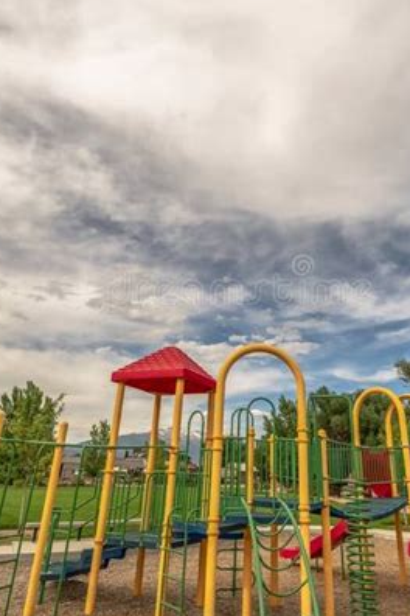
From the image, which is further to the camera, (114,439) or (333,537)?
(333,537)

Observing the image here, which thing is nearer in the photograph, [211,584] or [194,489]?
[211,584]

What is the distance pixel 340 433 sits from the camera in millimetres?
35007

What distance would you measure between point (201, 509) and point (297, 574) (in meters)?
4.01

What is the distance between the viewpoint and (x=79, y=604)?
8269 mm

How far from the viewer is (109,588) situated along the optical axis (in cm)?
937

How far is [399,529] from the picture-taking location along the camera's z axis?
33.1ft

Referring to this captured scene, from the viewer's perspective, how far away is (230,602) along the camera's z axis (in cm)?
874

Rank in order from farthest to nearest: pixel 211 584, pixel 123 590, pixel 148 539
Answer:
pixel 123 590
pixel 148 539
pixel 211 584

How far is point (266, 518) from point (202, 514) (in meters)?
1.44

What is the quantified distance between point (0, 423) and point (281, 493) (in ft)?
14.9

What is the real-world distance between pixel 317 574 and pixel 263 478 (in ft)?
14.8

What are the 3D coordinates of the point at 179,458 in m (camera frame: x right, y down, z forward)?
(-0.34, 2.27, 7.56)

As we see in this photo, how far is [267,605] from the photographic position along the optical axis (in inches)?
331

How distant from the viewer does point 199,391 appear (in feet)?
26.3

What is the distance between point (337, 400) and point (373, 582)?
2969 cm

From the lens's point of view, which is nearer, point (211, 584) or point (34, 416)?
point (211, 584)

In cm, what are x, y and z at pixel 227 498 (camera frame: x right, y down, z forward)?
(40, 299, 783)

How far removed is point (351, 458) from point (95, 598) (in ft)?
15.7

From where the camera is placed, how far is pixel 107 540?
782 cm

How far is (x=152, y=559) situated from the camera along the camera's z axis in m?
12.8

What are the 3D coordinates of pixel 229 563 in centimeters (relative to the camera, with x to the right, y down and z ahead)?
(77, 726, 1427)

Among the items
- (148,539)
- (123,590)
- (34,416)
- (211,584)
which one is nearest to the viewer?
(211,584)
